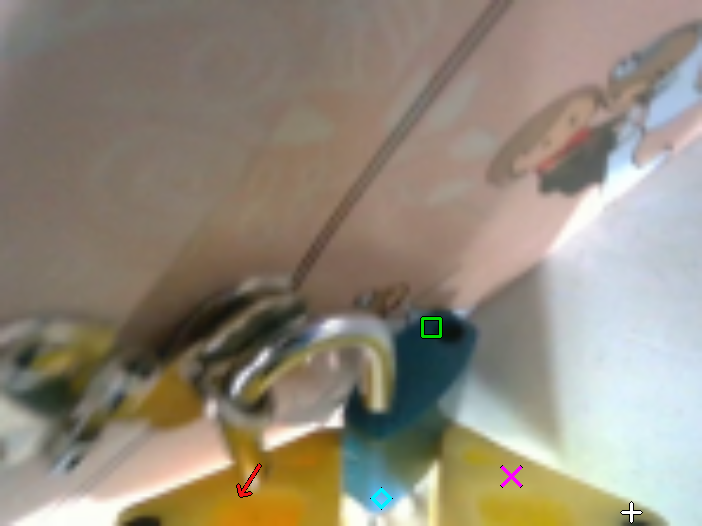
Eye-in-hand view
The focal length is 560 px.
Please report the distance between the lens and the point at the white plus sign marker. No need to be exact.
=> 64 millimeters or so.
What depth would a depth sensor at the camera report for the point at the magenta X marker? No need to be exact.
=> Estimated at 74 millimeters.
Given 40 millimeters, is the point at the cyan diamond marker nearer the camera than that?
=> nope
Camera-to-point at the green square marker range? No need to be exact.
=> The camera is 87 millimeters from the point at the green square marker.
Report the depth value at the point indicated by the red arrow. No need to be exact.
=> Around 73 millimeters.
